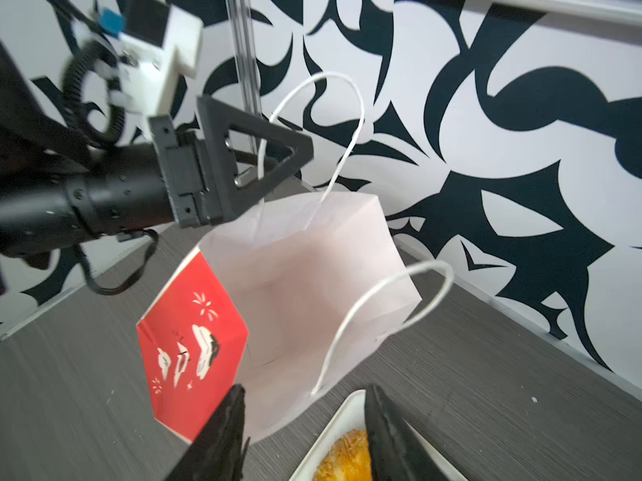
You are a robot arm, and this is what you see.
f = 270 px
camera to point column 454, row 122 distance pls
0.431 metres
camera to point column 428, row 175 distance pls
0.506 metres
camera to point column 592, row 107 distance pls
0.332 metres
